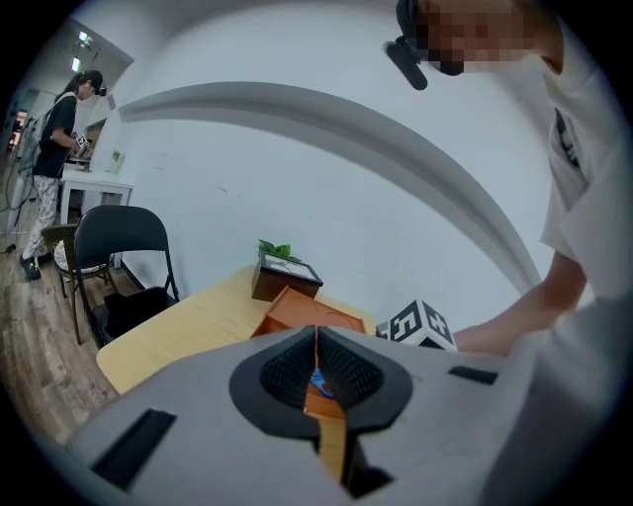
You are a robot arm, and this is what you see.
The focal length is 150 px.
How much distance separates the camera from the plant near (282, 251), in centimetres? about 61.4 centimetres
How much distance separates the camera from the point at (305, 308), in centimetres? about 37.2 centimetres
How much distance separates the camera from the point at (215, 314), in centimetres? about 30.3 centimetres
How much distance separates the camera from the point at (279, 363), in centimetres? about 6.3 centimetres
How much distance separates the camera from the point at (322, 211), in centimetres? about 63.1 centimetres
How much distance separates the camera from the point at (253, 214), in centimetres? about 65.4 centimetres
